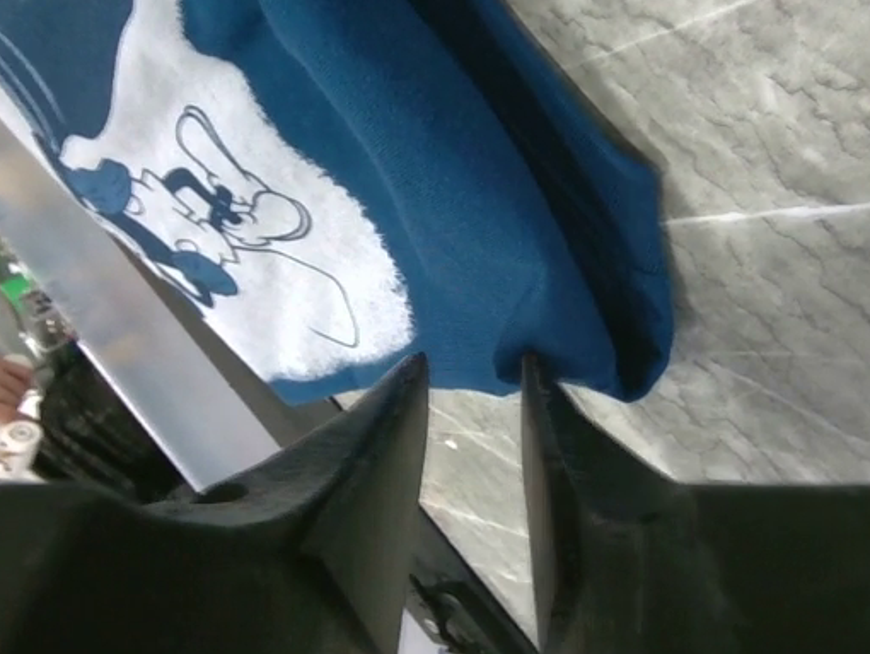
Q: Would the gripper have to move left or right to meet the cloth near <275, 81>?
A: Left
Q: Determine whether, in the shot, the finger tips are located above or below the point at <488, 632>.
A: Above
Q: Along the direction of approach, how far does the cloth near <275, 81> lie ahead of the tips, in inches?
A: ~2.5 in
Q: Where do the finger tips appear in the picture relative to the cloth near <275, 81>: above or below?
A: Below
